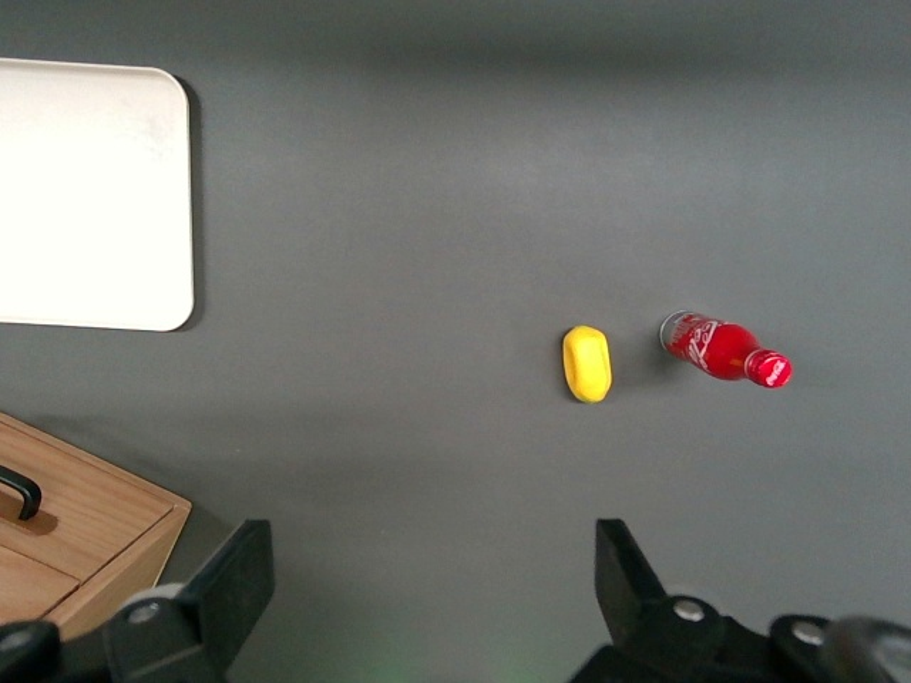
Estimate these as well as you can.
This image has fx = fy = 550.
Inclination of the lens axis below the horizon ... 81 deg
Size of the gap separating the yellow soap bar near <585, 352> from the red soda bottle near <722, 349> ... 6 cm
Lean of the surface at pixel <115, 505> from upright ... 4 deg
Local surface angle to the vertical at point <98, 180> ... 90 deg
